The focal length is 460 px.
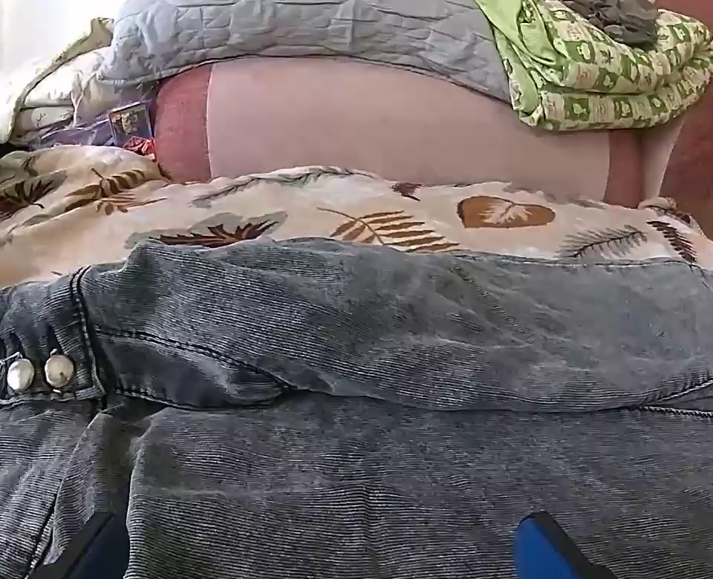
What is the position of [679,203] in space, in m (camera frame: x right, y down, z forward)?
(0.588, -0.190, 0.675)

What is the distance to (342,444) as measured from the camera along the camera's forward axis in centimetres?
16.6

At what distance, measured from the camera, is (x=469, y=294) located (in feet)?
0.83

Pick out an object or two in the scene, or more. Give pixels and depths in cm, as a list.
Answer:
- green patterned blanket (604, 61): 49.4 cm
- leaf-print bedspread (246, 209): 44.7 cm
- grey quilt (290, 1): 53.7 cm

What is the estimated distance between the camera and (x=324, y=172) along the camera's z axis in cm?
58.4

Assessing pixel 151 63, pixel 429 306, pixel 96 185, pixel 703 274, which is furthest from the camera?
pixel 151 63

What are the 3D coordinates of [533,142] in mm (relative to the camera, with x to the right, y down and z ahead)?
(261, -227, 620)

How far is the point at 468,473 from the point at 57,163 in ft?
2.16

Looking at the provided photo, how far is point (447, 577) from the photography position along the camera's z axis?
0.12 m

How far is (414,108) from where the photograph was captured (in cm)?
60.9

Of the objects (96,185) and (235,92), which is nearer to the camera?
(96,185)

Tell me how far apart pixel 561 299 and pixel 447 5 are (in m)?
0.48

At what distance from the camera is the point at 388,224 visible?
0.43 meters

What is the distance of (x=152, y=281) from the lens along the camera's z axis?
18.7 cm

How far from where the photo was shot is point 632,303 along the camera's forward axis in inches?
12.20

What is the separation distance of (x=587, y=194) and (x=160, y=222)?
2.023 feet

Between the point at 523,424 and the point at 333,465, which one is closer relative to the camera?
the point at 333,465

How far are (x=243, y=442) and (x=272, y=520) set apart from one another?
0.140ft
